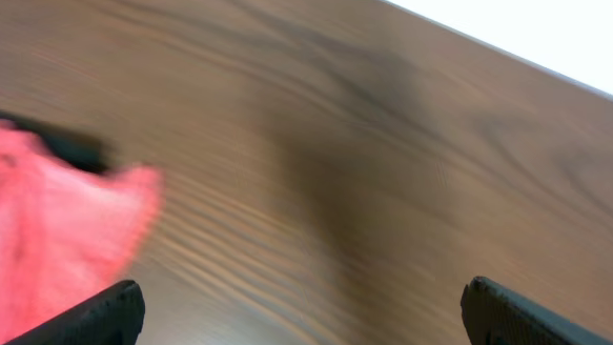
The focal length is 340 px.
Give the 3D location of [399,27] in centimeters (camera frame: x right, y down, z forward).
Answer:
(10.1, -15.7, 37.3)

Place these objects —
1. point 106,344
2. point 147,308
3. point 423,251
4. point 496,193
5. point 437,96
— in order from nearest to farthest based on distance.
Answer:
point 106,344
point 147,308
point 423,251
point 496,193
point 437,96

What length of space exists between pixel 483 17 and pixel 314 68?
0.588 ft

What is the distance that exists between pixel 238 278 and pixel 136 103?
19.1 centimetres

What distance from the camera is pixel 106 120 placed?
315 millimetres

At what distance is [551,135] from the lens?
0.346 meters

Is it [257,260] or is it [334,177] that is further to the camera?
[334,177]

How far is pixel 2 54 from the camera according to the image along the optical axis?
1.078 ft

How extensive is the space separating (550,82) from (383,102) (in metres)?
0.187

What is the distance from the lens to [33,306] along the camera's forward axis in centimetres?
26.0

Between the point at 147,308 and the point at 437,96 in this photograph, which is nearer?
the point at 147,308

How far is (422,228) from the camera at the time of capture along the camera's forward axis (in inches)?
12.07

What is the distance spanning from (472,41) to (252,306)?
35.2 centimetres

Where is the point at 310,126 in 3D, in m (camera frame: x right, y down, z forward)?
(0.004, -0.044, 0.329)

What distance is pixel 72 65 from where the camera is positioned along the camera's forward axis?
1.084 feet

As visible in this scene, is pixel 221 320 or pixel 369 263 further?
pixel 369 263

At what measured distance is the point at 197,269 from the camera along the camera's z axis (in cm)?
28.1

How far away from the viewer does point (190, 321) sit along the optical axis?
0.269m

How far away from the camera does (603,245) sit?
315 mm

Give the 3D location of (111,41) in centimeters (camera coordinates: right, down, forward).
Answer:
(-19.7, -13.3, 34.2)

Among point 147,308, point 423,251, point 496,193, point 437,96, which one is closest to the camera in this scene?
point 147,308

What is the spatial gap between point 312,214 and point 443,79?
0.199 meters

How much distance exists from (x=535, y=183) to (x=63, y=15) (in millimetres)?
503
